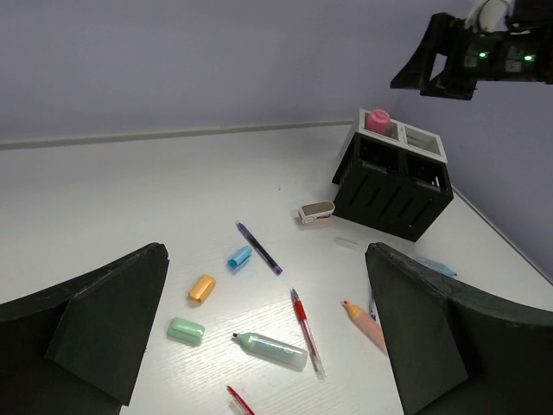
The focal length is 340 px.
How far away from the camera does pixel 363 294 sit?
1.800 ft

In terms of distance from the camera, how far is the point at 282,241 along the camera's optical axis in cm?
58.1

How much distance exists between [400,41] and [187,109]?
555mm

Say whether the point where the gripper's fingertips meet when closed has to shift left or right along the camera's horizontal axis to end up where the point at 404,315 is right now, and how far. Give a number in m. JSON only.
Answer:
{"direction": "right", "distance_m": 0.046}

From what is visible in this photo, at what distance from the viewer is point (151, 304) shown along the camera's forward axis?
0.438ft

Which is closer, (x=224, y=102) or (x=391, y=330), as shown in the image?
(x=391, y=330)

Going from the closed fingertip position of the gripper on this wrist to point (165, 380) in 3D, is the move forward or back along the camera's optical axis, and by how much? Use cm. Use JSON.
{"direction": "forward", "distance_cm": 23.9}

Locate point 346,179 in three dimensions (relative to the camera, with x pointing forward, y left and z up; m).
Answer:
(0.603, -0.121, 0.059)

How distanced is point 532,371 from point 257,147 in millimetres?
717

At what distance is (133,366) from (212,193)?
19.99 inches

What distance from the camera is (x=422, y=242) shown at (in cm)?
67.4

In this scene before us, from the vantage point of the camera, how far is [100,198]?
540mm

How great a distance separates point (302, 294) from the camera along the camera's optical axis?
0.518m

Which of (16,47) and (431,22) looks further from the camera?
(16,47)

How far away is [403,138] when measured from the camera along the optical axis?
67.3 cm

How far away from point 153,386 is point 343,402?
23.2 cm

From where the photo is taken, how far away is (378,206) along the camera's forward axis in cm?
62.7

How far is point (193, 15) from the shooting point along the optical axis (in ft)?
1.937

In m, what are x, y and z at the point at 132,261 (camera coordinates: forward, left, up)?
(0.118, 0.051, -0.017)

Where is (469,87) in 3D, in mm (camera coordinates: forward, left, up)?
(492, -280, 183)

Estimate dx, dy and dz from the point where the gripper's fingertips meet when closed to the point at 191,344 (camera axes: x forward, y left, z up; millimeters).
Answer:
(275, 105, -150)

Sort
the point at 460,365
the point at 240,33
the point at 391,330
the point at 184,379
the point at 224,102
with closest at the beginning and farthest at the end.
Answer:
the point at 460,365, the point at 391,330, the point at 184,379, the point at 240,33, the point at 224,102

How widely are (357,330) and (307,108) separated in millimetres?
582

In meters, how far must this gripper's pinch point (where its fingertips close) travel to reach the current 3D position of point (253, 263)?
0.391

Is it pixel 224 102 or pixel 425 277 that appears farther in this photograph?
pixel 224 102

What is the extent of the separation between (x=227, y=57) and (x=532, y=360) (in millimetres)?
721

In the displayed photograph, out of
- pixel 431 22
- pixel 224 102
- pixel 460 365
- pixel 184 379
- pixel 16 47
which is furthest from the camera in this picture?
pixel 224 102
